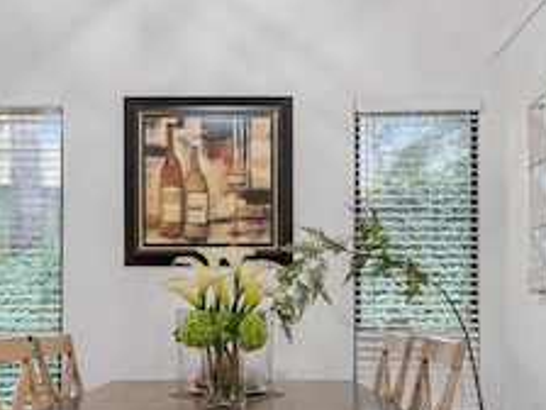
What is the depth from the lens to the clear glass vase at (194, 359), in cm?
254.3
